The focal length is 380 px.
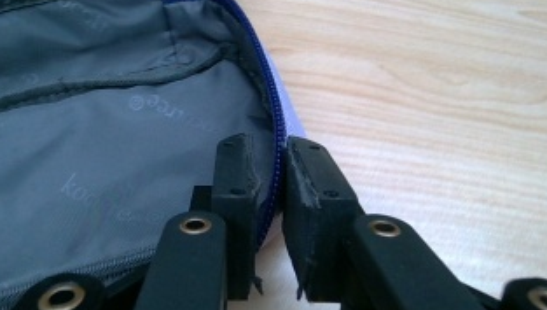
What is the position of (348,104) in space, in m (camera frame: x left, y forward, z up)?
(-0.033, 0.175, 0.023)

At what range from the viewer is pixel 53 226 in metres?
0.13

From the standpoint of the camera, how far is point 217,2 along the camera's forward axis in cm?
19.3

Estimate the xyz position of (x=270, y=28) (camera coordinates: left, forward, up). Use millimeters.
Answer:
(2, 200, 66)

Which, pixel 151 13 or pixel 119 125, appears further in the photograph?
pixel 151 13

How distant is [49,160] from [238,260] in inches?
4.36

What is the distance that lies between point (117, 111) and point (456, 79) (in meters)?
0.16

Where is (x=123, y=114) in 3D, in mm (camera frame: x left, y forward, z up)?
(67, 164, 18)

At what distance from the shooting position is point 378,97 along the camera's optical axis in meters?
0.18

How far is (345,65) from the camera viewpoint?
0.19 m

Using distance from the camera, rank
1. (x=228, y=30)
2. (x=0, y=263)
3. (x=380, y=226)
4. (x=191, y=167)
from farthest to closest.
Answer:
(x=228, y=30), (x=191, y=167), (x=0, y=263), (x=380, y=226)

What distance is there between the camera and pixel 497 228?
0.481 feet

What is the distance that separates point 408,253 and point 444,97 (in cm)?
13.2

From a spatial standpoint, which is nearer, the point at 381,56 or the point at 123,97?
the point at 123,97

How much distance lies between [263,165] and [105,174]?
6.3cm

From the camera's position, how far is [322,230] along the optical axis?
8.0cm

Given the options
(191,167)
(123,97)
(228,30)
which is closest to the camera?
(191,167)

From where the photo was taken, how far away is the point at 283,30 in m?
0.20

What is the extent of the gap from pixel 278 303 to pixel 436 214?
0.07 m

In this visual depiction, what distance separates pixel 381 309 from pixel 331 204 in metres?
0.02

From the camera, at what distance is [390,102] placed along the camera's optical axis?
0.581 ft

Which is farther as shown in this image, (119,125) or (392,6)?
(392,6)

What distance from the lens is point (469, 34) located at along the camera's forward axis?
20.6cm
